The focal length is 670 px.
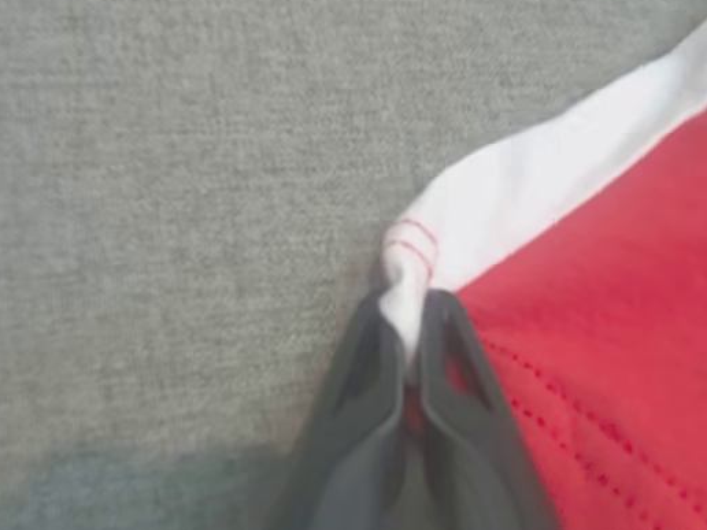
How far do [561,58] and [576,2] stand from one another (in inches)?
0.70

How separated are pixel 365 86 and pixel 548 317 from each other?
5.1 cm

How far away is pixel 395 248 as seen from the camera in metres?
0.103

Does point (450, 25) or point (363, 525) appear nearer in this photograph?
point (363, 525)

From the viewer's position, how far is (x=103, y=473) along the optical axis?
3.45 inches

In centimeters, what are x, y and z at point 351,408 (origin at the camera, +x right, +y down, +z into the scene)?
(0.0, 1.7, 8.1)

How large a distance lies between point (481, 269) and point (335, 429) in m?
0.043

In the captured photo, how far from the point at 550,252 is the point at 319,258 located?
0.039 m

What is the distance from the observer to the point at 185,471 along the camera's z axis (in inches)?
3.54

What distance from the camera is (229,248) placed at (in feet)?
0.332

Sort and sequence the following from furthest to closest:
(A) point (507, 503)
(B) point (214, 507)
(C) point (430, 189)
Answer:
(C) point (430, 189)
(B) point (214, 507)
(A) point (507, 503)

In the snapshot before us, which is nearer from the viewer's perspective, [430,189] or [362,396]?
[362,396]

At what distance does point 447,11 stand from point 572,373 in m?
0.074

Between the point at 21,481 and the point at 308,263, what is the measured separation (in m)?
0.047

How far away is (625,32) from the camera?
141 millimetres

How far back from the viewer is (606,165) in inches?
4.83

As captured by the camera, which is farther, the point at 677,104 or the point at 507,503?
the point at 677,104

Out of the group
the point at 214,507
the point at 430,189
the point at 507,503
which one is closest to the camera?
the point at 507,503

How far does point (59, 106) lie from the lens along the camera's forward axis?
0.102 meters

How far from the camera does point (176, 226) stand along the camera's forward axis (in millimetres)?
100

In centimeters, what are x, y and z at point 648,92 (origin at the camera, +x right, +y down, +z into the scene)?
(6.0, -3.5, 13.1)

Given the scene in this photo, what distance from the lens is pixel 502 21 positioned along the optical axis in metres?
0.132

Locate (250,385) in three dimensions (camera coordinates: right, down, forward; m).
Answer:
(-0.014, 0.017, 0.095)
